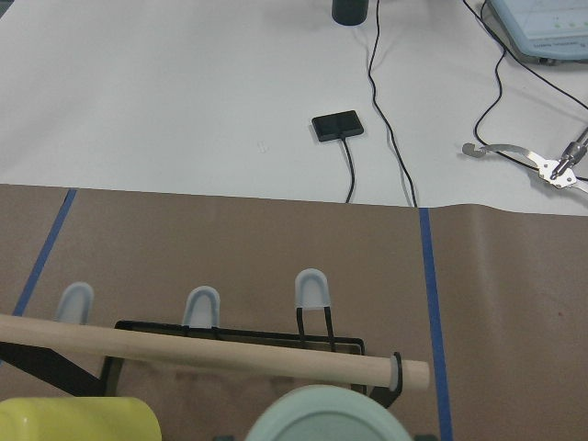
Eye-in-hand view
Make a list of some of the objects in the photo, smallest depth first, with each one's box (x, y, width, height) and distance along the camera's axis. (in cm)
wooden dowel rod: [0, 314, 429, 76], 20.9 cm
yellow plastic bottle: [0, 397, 162, 44], 23.2 cm
metal clamp: [462, 143, 126, 50], 61.1 cm

